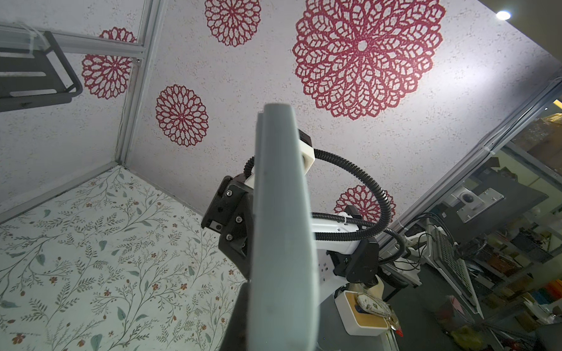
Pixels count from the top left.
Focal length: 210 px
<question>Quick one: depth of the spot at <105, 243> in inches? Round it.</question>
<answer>22 inches</answer>
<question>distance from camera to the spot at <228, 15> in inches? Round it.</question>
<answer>24 inches</answer>
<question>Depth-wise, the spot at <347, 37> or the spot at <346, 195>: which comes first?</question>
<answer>The spot at <347, 37></answer>
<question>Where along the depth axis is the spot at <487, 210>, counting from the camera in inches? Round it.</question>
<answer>25 inches</answer>
